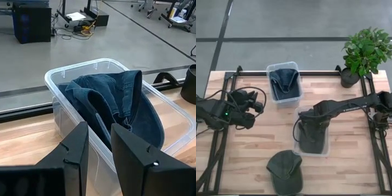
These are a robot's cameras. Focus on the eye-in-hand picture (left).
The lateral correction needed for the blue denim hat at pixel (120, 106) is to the right.
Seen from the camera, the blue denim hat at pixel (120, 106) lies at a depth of 35.6 centimeters.
